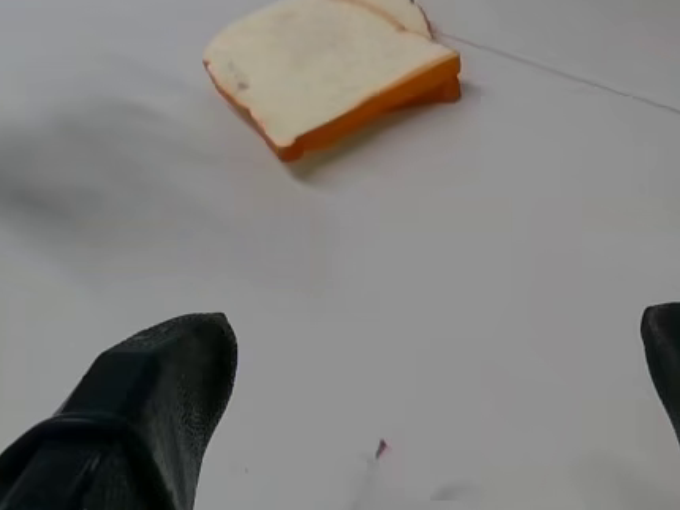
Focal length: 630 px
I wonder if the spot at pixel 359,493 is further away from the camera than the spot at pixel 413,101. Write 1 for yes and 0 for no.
0
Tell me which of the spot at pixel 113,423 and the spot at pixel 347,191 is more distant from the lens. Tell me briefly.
the spot at pixel 347,191
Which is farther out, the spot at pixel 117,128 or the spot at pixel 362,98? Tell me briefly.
My answer is the spot at pixel 117,128.
